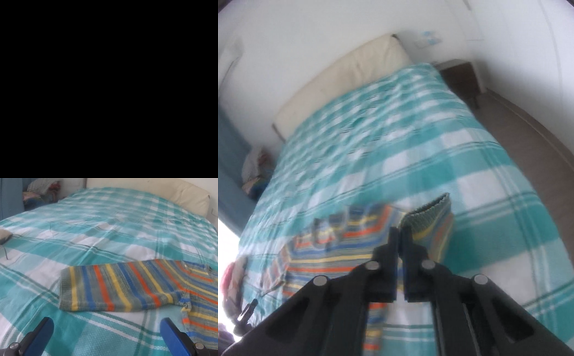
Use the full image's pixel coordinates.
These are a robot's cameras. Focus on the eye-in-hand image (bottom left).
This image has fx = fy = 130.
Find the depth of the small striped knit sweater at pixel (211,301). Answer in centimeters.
21.3
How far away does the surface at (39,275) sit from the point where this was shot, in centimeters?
23.8
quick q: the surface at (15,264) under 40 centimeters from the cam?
yes
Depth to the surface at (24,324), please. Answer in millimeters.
144
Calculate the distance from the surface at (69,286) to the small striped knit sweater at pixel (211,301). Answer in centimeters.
30.5
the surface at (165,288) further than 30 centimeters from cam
no
